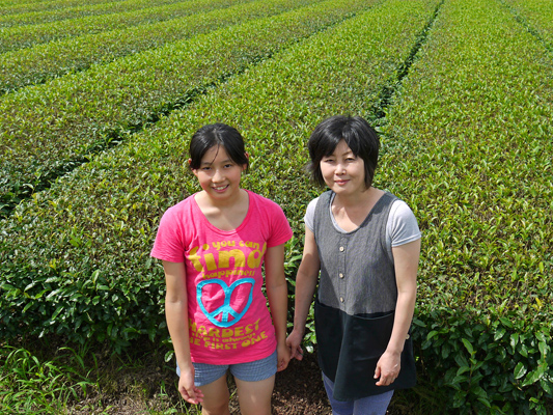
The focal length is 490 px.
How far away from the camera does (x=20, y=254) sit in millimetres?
3321

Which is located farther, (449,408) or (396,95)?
(396,95)

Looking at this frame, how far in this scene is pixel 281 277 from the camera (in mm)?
2293

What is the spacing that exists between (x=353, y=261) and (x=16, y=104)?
6395 mm

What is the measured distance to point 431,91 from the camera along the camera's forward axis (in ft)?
22.7

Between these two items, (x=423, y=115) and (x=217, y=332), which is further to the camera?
(x=423, y=115)

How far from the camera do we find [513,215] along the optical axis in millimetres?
3459

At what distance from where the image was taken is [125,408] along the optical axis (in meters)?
3.26

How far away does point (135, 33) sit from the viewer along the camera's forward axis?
13.0 meters

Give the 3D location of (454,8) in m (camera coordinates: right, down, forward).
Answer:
(6.73, -7.48, 18.32)

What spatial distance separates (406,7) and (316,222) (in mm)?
18495

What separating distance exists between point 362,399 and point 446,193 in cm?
217

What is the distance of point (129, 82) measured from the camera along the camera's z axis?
7.79m

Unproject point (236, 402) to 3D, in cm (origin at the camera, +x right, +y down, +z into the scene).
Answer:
(-27, 128, 322)

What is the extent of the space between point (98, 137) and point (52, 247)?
308 centimetres

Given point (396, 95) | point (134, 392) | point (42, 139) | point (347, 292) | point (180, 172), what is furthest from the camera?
point (396, 95)

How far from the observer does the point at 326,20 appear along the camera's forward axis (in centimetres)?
1633

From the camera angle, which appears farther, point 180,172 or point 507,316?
point 180,172

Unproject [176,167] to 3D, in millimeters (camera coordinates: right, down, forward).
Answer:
(-906, -364, 4480)

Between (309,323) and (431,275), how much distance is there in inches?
31.8

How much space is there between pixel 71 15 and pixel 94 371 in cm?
1941

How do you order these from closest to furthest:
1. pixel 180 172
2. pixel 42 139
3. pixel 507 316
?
pixel 507 316
pixel 180 172
pixel 42 139

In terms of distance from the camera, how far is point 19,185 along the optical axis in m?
4.88
